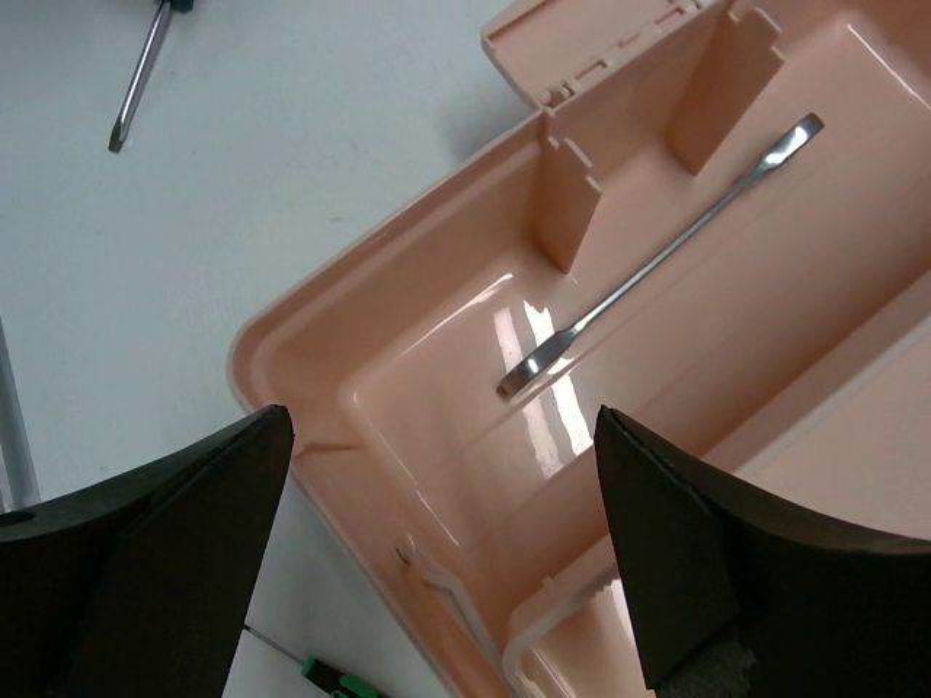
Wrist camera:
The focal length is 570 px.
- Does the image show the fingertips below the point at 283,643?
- No.
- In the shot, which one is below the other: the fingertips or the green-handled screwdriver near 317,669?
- The green-handled screwdriver near 317,669.
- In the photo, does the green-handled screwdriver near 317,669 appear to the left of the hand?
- Yes.
